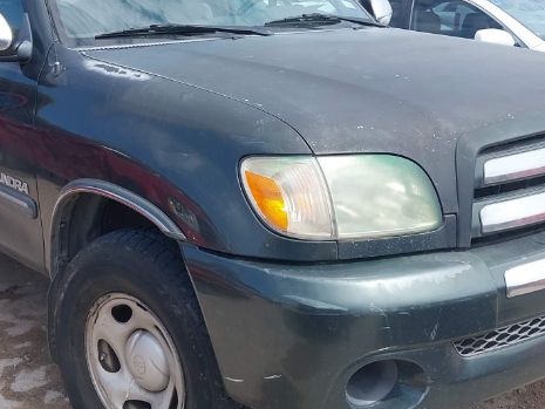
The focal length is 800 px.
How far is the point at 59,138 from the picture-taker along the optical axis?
2.68 m

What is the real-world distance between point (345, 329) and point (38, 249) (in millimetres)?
1466

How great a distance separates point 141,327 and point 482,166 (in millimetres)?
1116

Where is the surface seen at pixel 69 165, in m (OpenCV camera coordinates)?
(-0.68, -0.13, 2.64)

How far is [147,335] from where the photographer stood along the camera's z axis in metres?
2.45

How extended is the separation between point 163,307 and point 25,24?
1361 millimetres

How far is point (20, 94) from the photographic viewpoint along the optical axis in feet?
9.51

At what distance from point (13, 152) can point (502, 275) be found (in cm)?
181

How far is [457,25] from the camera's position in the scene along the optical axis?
693 cm

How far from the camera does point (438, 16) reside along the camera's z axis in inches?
280

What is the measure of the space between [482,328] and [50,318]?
144 cm

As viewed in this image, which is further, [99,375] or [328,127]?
[99,375]

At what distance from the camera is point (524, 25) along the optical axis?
657 cm

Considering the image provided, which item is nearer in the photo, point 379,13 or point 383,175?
point 383,175

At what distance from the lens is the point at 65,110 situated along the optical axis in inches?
105

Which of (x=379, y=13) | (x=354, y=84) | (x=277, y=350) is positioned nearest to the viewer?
(x=277, y=350)

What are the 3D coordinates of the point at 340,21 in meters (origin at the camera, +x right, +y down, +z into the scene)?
(0.31, -0.82, 3.59)

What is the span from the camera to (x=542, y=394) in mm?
3183

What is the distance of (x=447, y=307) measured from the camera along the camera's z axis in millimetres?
2066

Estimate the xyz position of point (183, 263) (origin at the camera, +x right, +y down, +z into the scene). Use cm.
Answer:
(-26, 17, 229)

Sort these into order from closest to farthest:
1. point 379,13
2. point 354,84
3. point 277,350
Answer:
point 277,350
point 354,84
point 379,13

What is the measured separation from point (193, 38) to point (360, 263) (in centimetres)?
131

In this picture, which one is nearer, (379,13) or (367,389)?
(367,389)
